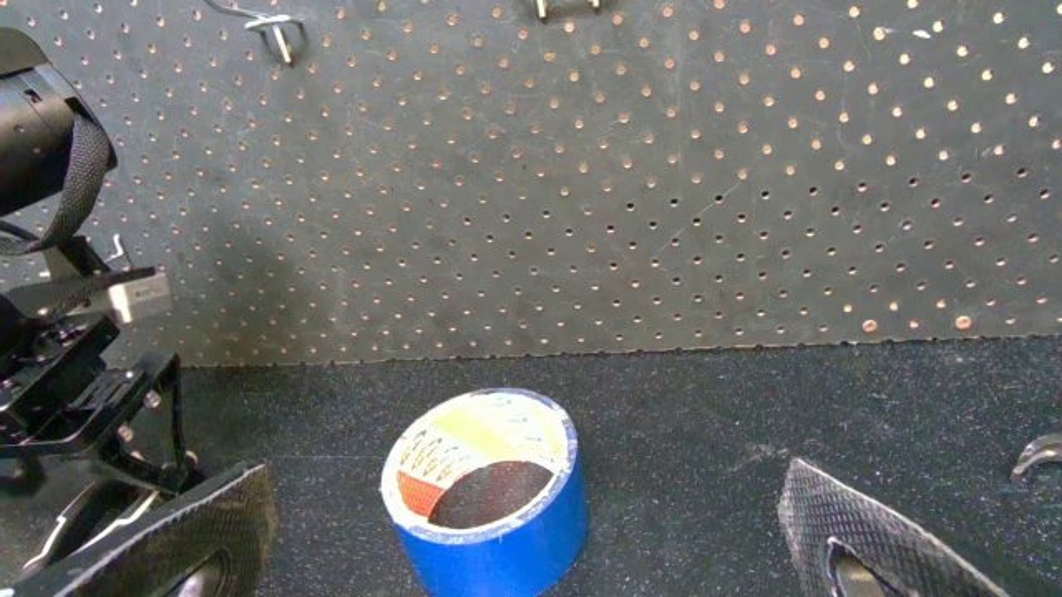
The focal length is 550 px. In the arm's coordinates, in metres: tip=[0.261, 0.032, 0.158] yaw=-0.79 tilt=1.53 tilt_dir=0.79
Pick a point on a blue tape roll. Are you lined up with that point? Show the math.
Blue tape roll: pixel (510, 556)
Going straight down, the gripper lands: below the image
Gap right in the image ≈ -0.026 m
Gap up in the image ≈ 0.061 m
Image right, in the arm's axes = (cos(yaw), sin(yaw)) = (cos(-0.79), sin(-0.79)) = (0.704, -0.710)
Image up, in the arm's axes = (-sin(yaw), cos(yaw)) = (0.710, 0.704)
Move = gap right · image right + gap up · image up = -0.026 · (0.704, -0.710) + 0.061 · (0.710, 0.704) = (0.025, 0.061) m
Target = tip + move = (0.261, 0.032) + (0.025, 0.061) = (0.286, 0.093) m
Length of the move = √(0.025² + 0.061²) = 0.066 m
Lined up (within 0.02 m)? 0.066 ≥ 0.02, so no
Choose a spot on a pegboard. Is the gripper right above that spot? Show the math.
Pegboard: pixel (706, 173)
Going straight down, the gripper lands: below the image
Gap right in the image ≈ 0.092 m
Gap up in the image ≈ 0.237 m
Image right, in the arm's axes = (cos(yaw), sin(yaw)) = (cos(-0.79), sin(-0.79)) = (0.704, -0.710)
Image up, in the arm's axes = (-sin(yaw), cos(yaw)) = (0.710, 0.704)
Move = gap right · image right + gap up · image up = 0.092 · (0.704, -0.710) + 0.237 · (0.710, 0.704) = (0.233, 0.102) m
Target = tip + move = (0.261, 0.032) + (0.233, 0.102) = (0.494, 0.134) m
Length of the move = √(0.233² + 0.102²) = 0.254 m
Lined up (within 0.02 m)? 0.254 ≥ 0.02, so no
